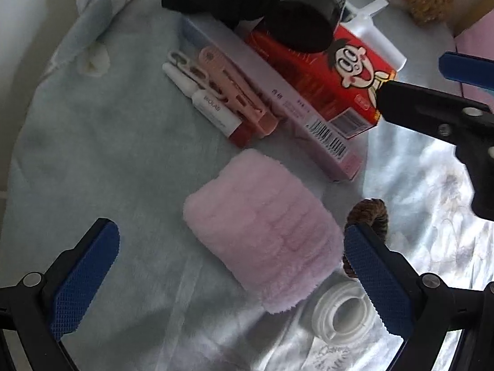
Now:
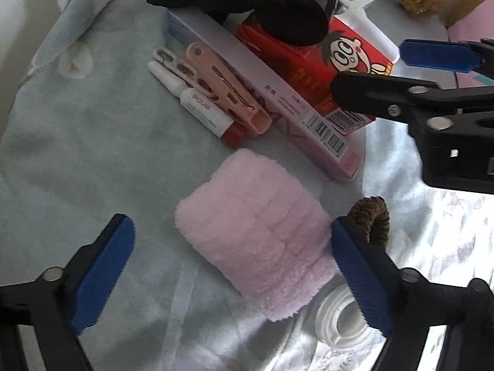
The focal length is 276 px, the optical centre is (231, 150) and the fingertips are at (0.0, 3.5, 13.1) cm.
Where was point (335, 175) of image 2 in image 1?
[336, 176]
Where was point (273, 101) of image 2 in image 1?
[279, 105]
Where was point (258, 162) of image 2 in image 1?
[263, 162]
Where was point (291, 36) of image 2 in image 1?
[298, 43]
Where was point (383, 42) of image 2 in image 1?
[388, 50]
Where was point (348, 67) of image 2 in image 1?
[352, 74]
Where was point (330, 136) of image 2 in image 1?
[332, 140]
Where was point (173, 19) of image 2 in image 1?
[187, 24]
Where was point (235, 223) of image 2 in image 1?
[238, 218]
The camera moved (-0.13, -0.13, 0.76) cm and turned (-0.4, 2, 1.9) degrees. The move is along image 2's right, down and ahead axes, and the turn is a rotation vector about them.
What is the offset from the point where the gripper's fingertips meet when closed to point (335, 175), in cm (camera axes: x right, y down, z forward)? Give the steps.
Match in image 1: (336, 176)
Lens distortion: small
Corrected for the turn = (336, 176) rotated by (0.4, -2, -1.9) degrees = (326, 170)
Disparity in x = 326 - 335 = -9 px, too small to triangulate
Depth ≈ 13.3 cm
Right of the camera ≈ 5.3 cm
Down from the camera ≈ 1.3 cm
From the fingertips = (right, down, depth) - fingertips = (5.3, 1.3, 13.3) - (0.0, 3.5, 13.1) = (5.3, -2.2, 0.2) cm
Is that point where the fingertips would close? no
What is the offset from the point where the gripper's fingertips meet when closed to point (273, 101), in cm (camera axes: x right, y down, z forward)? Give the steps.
Match in image 1: (279, 105)
Lens distortion: small
Corrected for the turn = (279, 105) rotated by (0.4, -2, -1.9) degrees = (268, 102)
Disparity in x = 268 - 273 = -5 px, too small to triangulate
Depth ≈ 12.7 cm
Right of the camera = (x - centre x) * depth / focal length = (273 - 231) * 12.7 / 276 = 1.9 cm
Down from the camera = (y - centre y) * depth / focal length = (101 - 150) * 12.7 / 276 = -2.3 cm
From the fingertips = (right, down, depth) - fingertips = (1.9, -2.3, 12.7) - (0.0, 3.5, 13.1) = (1.9, -5.8, -0.4) cm
Is that point where the fingertips would close? no
